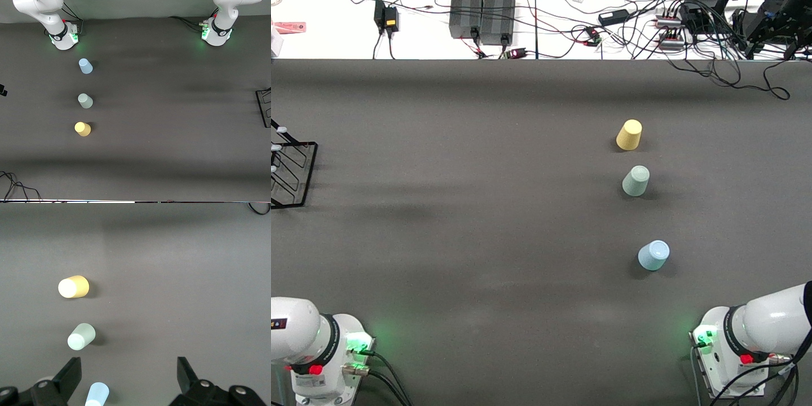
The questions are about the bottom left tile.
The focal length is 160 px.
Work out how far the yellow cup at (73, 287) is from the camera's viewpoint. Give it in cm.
48.1 centimeters
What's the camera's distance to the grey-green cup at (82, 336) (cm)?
51.0 centimeters
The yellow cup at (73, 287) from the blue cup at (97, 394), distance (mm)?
386 millimeters
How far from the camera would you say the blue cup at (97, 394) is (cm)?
57.8 centimeters
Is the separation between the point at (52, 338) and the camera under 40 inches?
yes
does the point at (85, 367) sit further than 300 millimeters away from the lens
yes
